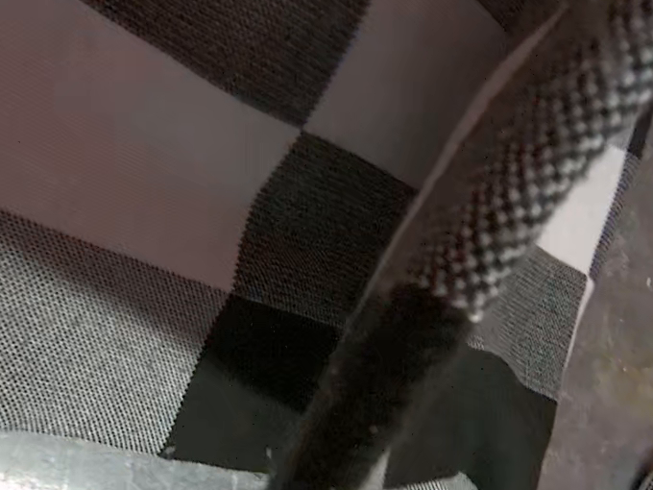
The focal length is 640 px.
Prompt: Work out how far point 88,256 is from point 104,198. Use m. Roughly is fine. Digits only.
Response: 0.02

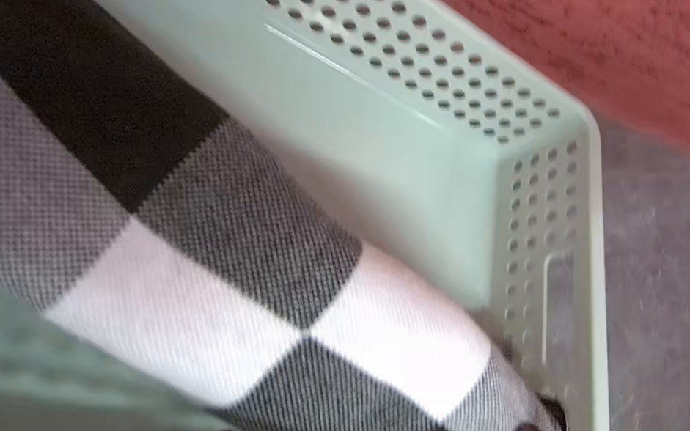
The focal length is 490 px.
Prompt: Work out how far point 546,198 is from point 292,207. Use m. Roughly is fine. Digits only.
Response: 0.20

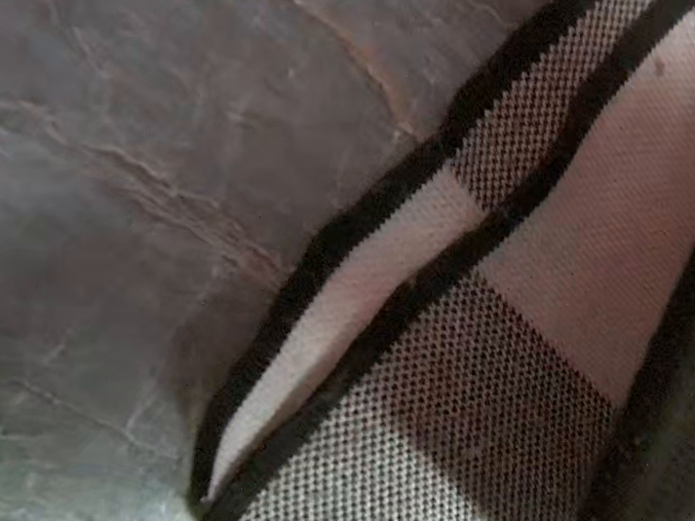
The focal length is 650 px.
Prompt: Work out how far point 176,451 is from point 35,0. Use m. Roughly is fine. Digits only.
Response: 0.08

